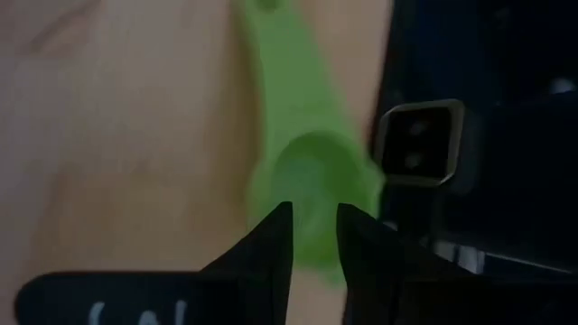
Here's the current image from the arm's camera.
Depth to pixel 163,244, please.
Estimated at 12.1cm.

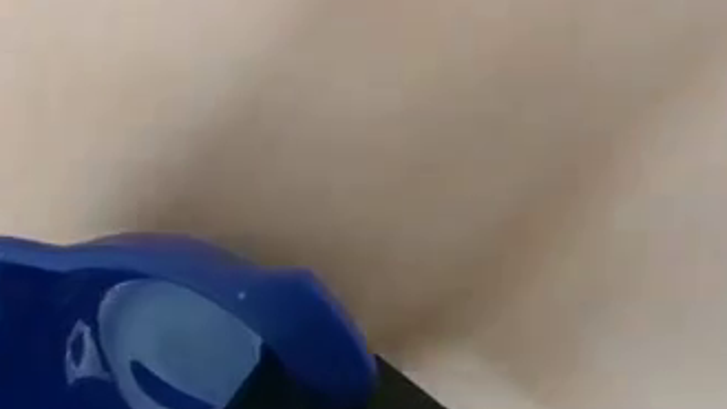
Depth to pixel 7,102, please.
Estimated at 9.5cm.

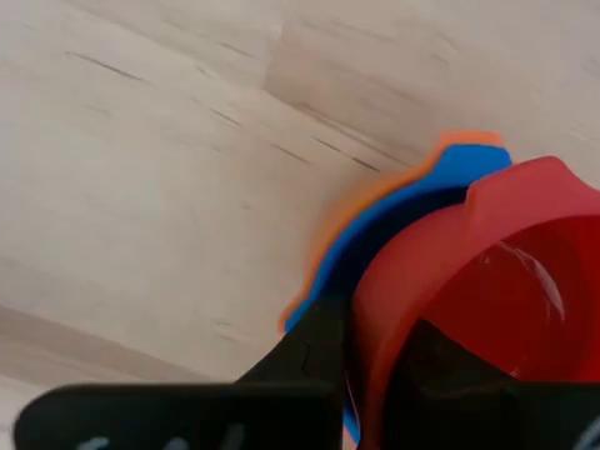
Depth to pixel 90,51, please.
Estimated at 13.8cm.

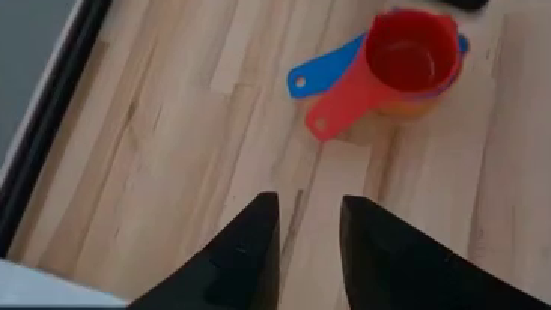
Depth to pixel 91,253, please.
Estimated at 43.5cm.

